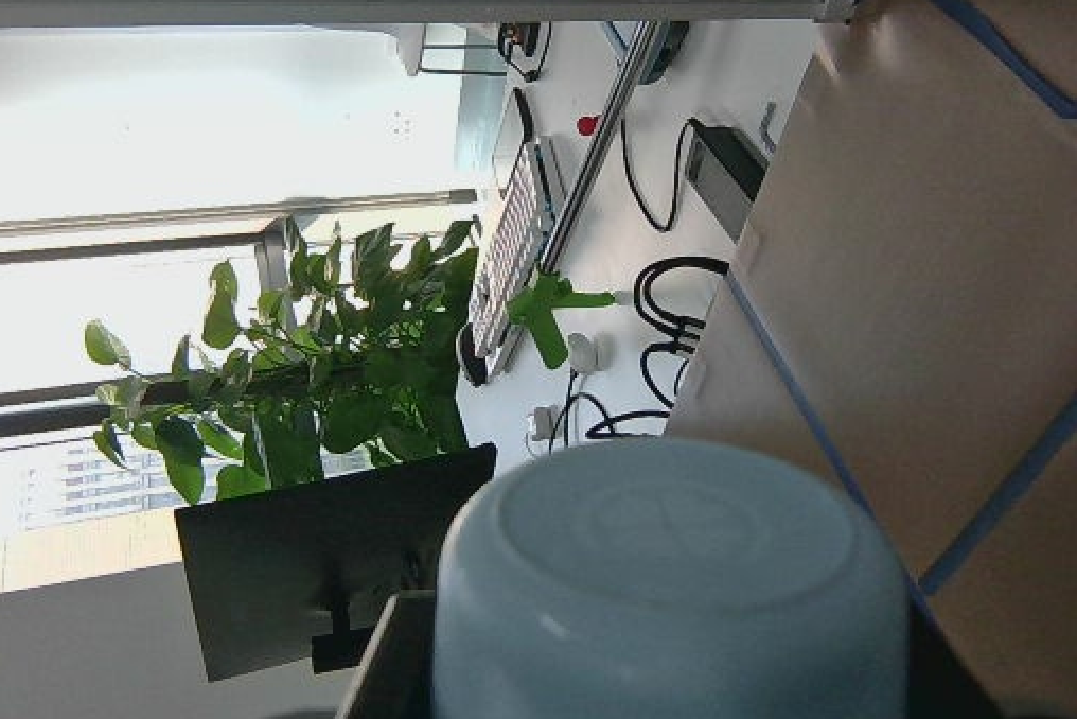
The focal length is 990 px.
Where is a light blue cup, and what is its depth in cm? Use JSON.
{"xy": [671, 614], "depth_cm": 10.3}
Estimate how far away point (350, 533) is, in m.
1.04
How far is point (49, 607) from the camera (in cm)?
244.5
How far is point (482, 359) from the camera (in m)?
1.52
